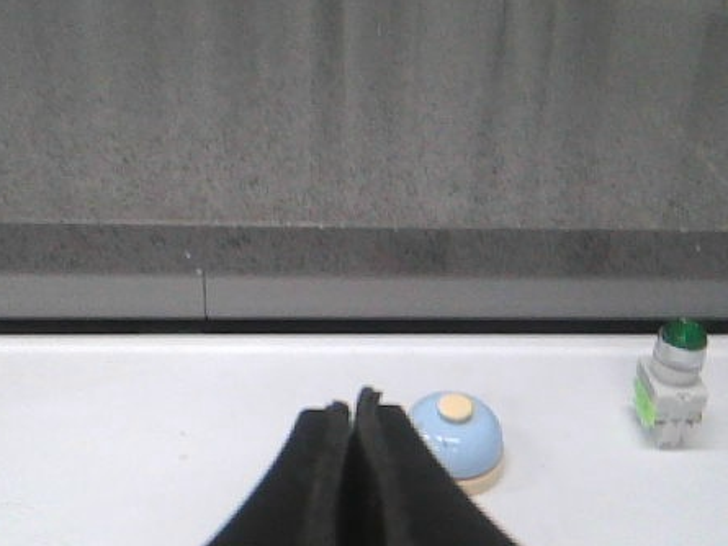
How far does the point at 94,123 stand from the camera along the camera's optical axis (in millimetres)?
617

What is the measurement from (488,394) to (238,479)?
6.76 inches

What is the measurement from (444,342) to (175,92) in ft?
1.034

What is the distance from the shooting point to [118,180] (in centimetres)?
54.3

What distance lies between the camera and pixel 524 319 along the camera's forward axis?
22.78 inches

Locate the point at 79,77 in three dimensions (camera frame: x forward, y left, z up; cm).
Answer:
(69.7, 24.6, 16.9)

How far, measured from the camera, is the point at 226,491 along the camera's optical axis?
44.8cm

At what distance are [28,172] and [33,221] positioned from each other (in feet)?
0.223

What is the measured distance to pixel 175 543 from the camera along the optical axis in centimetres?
41.9

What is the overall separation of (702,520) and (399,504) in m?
0.425

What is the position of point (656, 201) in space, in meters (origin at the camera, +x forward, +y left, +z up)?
(0.556, -0.199, 0.048)

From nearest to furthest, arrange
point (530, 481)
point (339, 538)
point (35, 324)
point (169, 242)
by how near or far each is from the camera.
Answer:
point (339, 538) < point (530, 481) < point (169, 242) < point (35, 324)

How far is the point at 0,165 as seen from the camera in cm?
55.0

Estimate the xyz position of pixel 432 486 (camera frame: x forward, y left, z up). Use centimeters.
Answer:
(8.7, -0.7, -2.3)

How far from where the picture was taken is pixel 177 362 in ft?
1.751

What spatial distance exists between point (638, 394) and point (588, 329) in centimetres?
9.6

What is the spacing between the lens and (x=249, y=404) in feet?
1.657

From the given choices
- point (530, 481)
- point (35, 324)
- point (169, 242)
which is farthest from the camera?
point (35, 324)

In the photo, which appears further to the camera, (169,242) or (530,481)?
(169,242)

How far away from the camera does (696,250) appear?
53.8 centimetres

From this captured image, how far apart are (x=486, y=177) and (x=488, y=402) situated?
16.3 centimetres

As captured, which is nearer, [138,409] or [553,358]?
[138,409]
